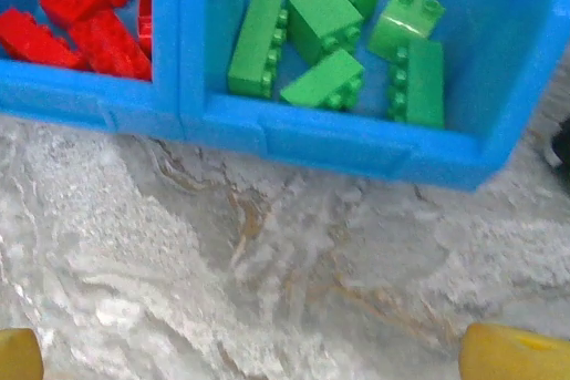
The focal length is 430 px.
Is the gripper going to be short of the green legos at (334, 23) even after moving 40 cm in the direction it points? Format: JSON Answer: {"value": false}
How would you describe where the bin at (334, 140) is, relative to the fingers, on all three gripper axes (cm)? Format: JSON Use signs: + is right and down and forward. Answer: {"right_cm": 4.1, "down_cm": -0.3, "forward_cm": 12.5}
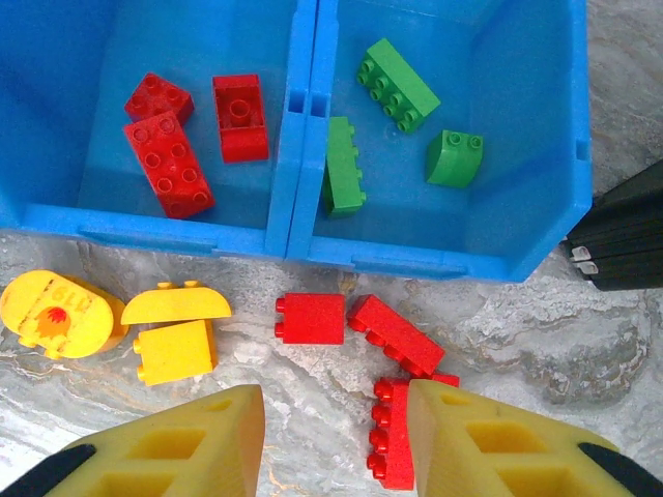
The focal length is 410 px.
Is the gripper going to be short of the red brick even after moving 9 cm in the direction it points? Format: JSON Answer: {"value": true}
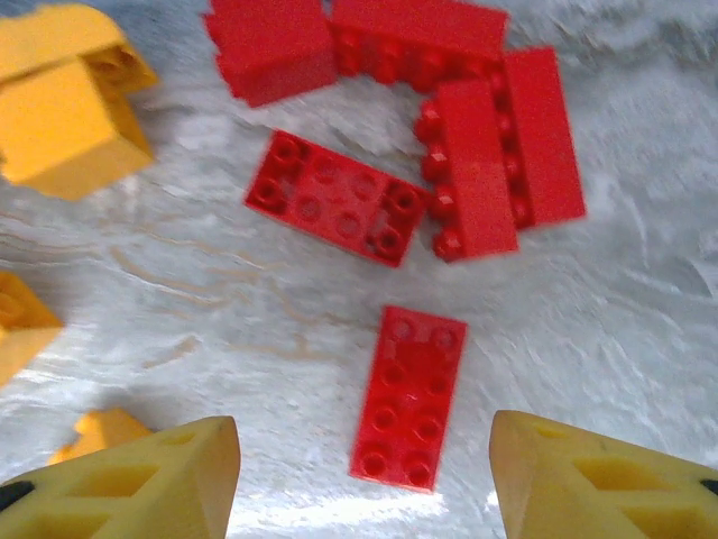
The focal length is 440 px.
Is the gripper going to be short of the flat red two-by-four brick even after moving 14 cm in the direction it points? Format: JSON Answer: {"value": false}
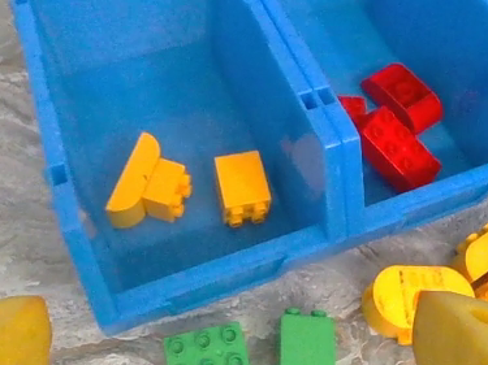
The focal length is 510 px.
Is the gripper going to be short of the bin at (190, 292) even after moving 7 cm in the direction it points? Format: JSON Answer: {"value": true}
